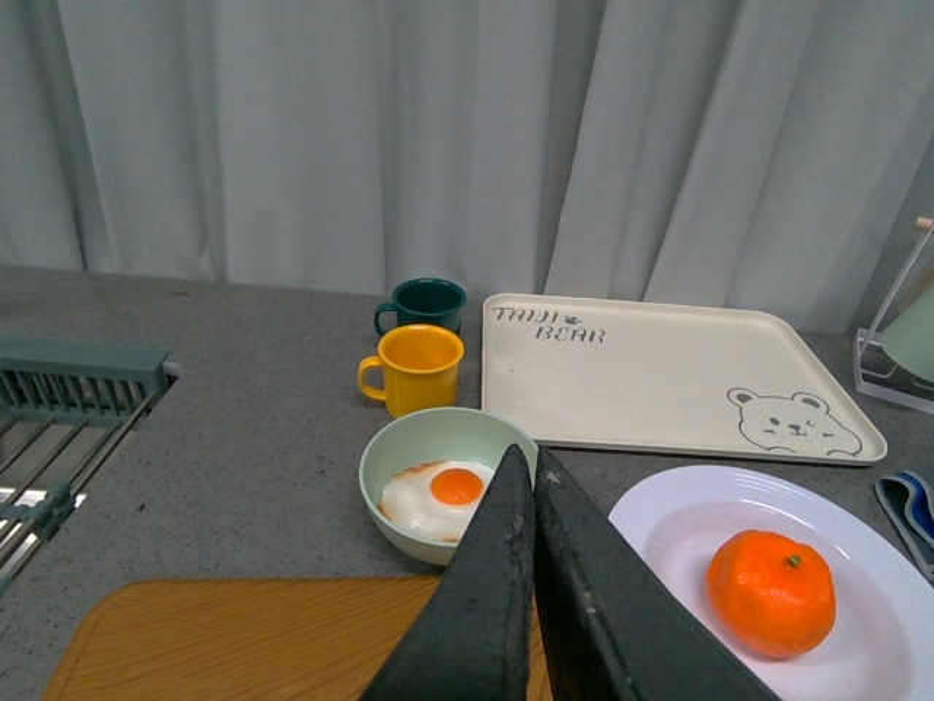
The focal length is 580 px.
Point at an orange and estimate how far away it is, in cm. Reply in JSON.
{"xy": [769, 583], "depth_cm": 34.8}
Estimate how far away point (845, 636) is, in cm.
37.3
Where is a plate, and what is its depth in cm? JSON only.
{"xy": [682, 511], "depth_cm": 43.8}
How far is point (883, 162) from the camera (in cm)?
60.1
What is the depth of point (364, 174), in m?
0.658
